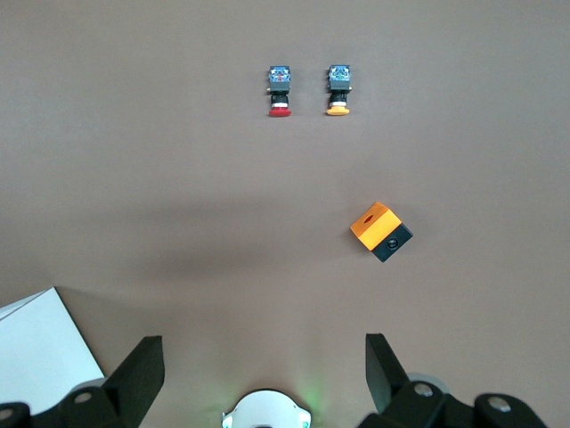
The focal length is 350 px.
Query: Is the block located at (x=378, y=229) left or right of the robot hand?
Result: That's right.
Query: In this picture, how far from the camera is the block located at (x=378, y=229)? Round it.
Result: It's 58 cm away.
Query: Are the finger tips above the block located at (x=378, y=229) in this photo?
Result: No.
